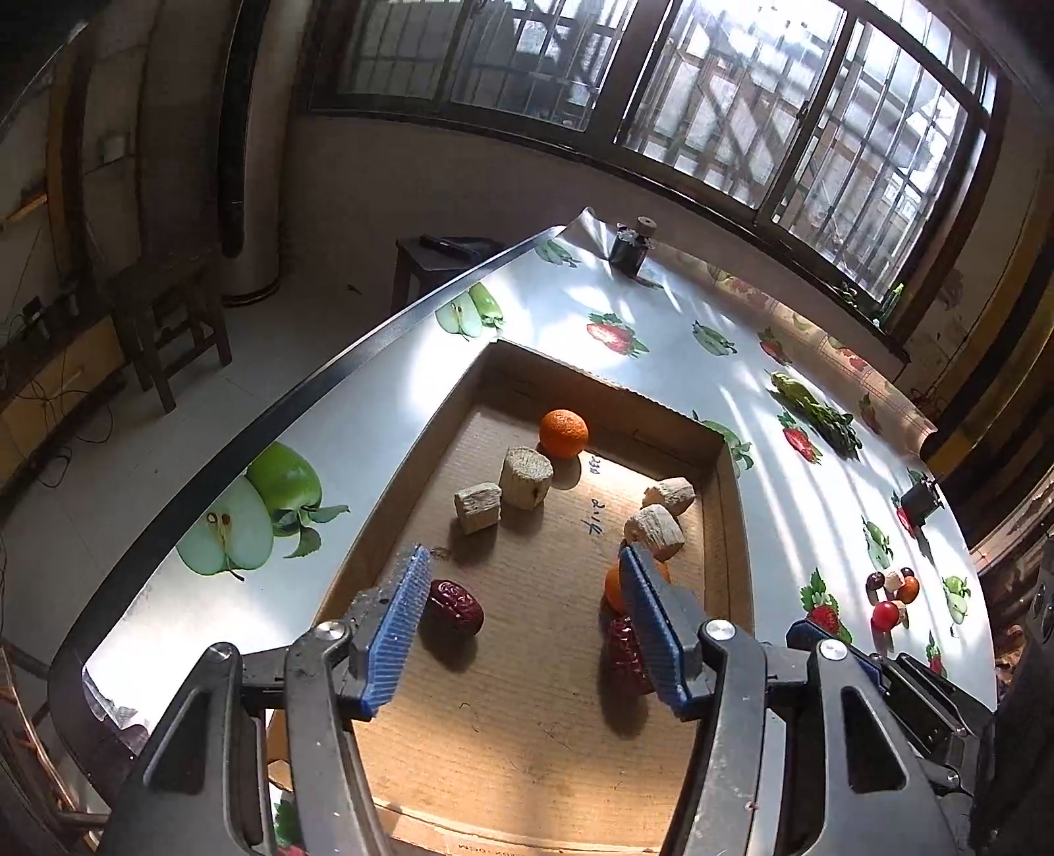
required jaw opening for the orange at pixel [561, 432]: 1.3 inches
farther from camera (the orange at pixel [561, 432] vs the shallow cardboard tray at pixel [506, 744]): the orange
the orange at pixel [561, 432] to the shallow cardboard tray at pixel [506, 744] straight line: 7.5 inches
